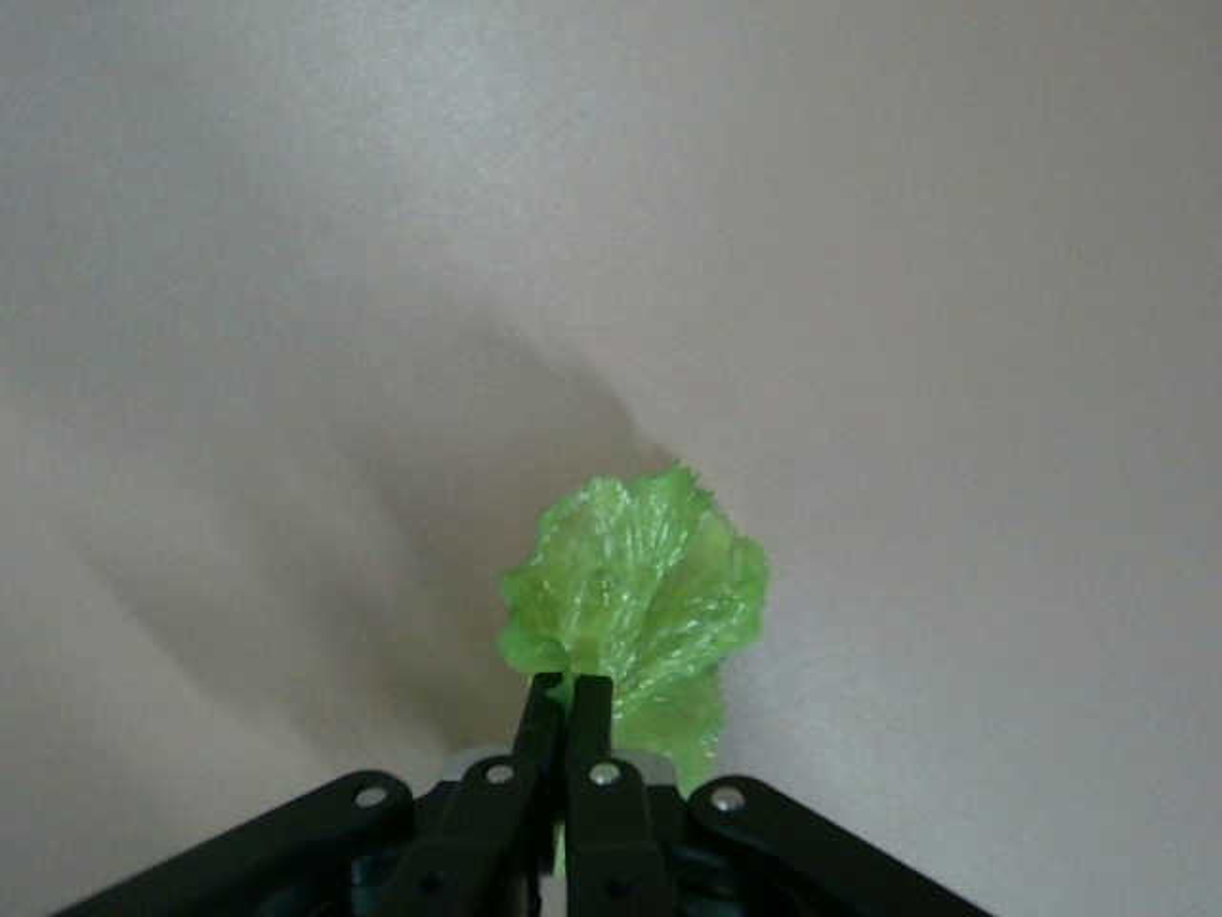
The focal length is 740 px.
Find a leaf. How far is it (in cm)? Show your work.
Pixel: (638, 616)
Edge pixels: (537, 527), (726, 657)
Apparent size = √((726 - 537)² + (657 - 527)²) = 229 px
Actual size ≈ 5.6 cm
Distance from the camera = focal length · actual size / apparent size = 740 · 5.6 / 229 = 18.1 cm
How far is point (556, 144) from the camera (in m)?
0.195
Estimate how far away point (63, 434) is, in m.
0.188
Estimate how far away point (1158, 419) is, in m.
0.238
